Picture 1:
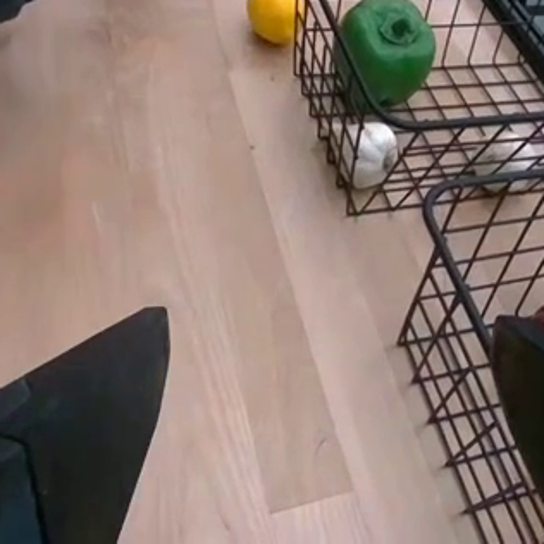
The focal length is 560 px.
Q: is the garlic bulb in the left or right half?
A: Right
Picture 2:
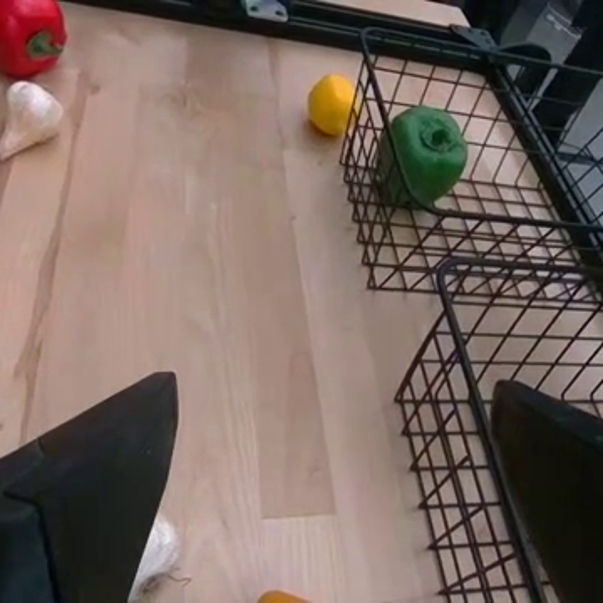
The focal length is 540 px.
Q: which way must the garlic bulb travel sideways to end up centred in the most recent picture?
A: Right
